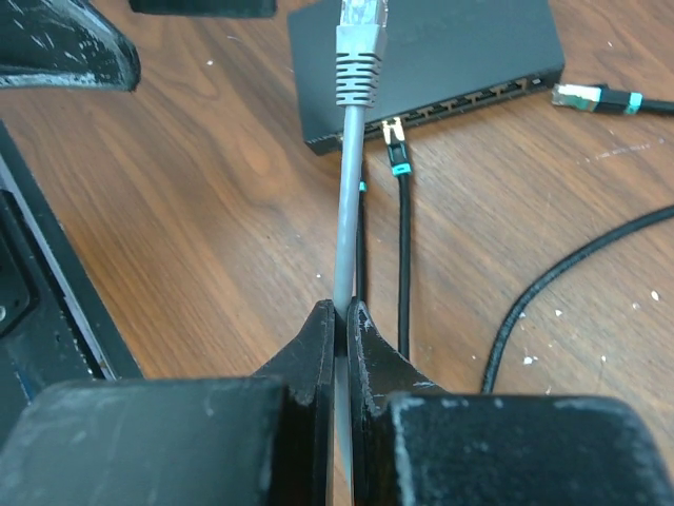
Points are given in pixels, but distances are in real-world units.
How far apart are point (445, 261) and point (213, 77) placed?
0.238 metres

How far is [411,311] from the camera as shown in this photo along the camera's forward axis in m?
0.255

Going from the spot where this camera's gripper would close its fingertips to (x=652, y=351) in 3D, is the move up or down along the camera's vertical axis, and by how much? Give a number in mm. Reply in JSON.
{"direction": "down", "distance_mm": 30}

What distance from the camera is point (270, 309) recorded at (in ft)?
0.936

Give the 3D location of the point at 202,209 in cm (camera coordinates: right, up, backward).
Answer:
(-10.9, 3.8, -31.6)

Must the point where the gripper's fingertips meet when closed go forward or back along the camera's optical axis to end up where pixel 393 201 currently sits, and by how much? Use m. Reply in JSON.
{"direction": "forward", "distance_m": 0.120}

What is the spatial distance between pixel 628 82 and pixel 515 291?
13.7cm

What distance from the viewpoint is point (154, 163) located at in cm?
33.8

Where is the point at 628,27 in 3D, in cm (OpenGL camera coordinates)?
(16.6, 13.6, -24.1)

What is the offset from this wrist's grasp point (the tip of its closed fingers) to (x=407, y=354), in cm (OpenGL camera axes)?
(3.8, -3.9, -9.8)

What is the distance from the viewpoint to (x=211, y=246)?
30.8 centimetres

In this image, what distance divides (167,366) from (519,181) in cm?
27.3

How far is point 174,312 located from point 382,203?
0.175 m

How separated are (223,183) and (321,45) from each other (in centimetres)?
12.1

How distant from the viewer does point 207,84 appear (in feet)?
1.091

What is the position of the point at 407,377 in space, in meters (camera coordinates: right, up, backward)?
(0.012, -0.023, -0.081)

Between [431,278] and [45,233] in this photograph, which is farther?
[45,233]

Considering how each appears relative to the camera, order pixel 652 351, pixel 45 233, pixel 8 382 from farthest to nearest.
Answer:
pixel 45 233, pixel 8 382, pixel 652 351

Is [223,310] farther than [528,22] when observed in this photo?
Yes

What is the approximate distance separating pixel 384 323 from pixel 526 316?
0.270 ft

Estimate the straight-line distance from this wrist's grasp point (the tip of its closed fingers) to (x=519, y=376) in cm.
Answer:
13.7

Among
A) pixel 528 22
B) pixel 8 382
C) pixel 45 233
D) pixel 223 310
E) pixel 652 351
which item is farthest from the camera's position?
pixel 45 233

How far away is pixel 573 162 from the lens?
23.9 cm

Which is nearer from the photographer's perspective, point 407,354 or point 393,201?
point 407,354

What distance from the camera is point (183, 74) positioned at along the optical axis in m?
0.343

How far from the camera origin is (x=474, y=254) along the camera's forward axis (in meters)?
0.249

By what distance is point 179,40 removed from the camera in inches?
13.79
